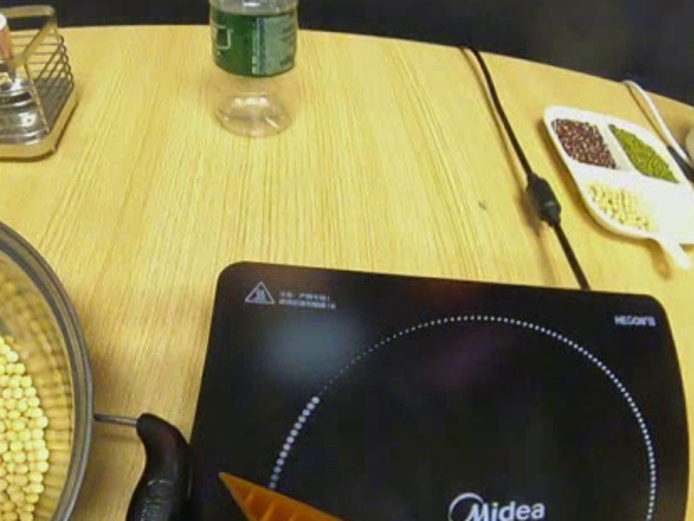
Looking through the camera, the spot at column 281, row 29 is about 14 inches away.
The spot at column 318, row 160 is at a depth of 16 inches.
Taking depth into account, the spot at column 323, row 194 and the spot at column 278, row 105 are 3 inches apart.
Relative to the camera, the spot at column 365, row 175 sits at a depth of 16 inches.
